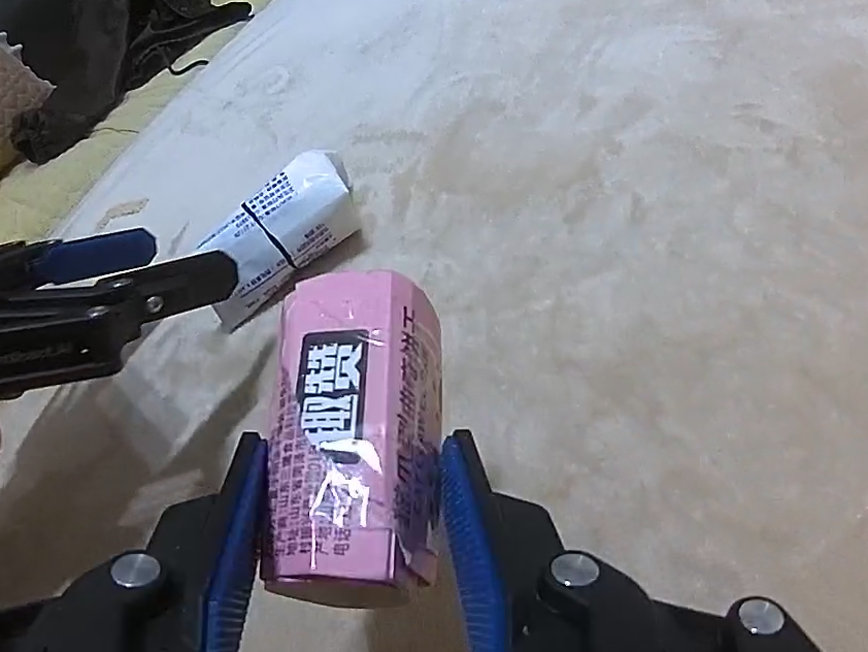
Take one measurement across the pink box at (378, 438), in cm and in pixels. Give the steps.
True size ~ 3.3 cm
Edge pixels: (272, 435), (439, 440)
Size in the image = sqrt((439 - 272)**2 + (440 - 435)**2) = 167 px
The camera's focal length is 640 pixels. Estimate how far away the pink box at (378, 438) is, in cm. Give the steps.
Depth = focal length * true size / size in the image = 640 * 3.3 / 167 = 12.6 cm
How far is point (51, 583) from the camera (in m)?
0.224
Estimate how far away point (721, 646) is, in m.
0.064
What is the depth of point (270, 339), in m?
0.258
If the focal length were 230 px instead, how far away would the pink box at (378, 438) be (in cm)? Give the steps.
Depth = focal length * true size / size in the image = 230 * 3.3 / 167 = 4.5 cm
